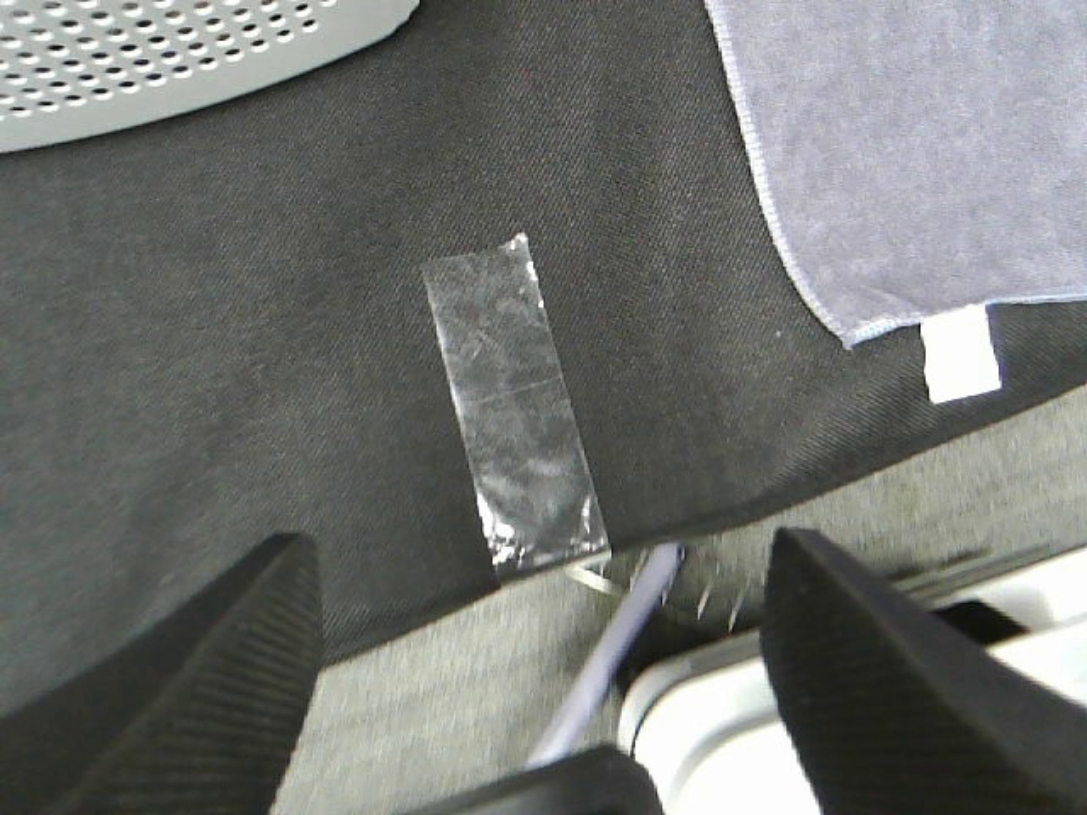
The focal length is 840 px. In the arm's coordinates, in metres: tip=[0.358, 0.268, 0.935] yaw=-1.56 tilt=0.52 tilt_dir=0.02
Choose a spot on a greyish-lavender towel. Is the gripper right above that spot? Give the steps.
Greyish-lavender towel: at (914, 131)
Going straight down, the gripper lands at: (532, 534)
Error right in the picture ≈ 0.156 m
Error up in the picture ≈ 0.165 m
Picture right, in the arm's axes = (cos(yaw), sin(yaw)) = (cos(-1.56), sin(-1.56)) = (0.011, -1.000)
Picture up, in the arm's axes = (-sin(yaw), cos(yaw)) = (1.000, 0.011)
Move = error right · picture right + error up · picture up = 0.156 · (0.011, -1.000) + 0.165 · (1.000, 0.011) = (0.167, -0.154) m
New position = tip + move = (0.358, 0.268) + (0.167, -0.154) = (0.525, 0.114) m
Distance to move = √(0.167² + (-0.154)²) = 0.227 m
Lined up (within 0.02 m)? 0.227 ≥ 0.02, so no
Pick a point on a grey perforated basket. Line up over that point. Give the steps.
Grey perforated basket: at (89, 67)
Going straight down, the gripper lands at: (532, 534)
Error right in the picture ≈ -0.159 m
Error up in the picture ≈ 0.163 m
Picture right, in the arm's axes = (cos(yaw), sin(yaw)) = (cos(-1.56), sin(-1.56)) = (0.011, -1.000)
Picture up, in the arm's axes = (-sin(yaw), cos(yaw)) = (1.000, 0.011)
Move = error right · picture right + error up · picture up = -0.159 · (0.011, -1.000) + 0.163 · (1.000, 0.011) = (0.161, 0.161) m
New position = tip + move = (0.358, 0.268) + (0.161, 0.161) = (0.519, 0.429) m
Distance to move = √(0.161² + 0.161²) = 0.228 m
Already lined up (within 0.02 m)? 0.228 ≥ 0.02, so no
